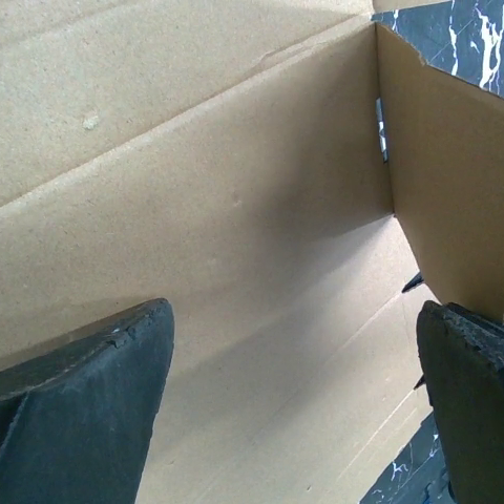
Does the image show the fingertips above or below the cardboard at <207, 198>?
Below.
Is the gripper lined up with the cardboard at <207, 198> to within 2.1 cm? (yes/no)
No.
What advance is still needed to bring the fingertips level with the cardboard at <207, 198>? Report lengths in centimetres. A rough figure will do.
Approximately 3 cm.
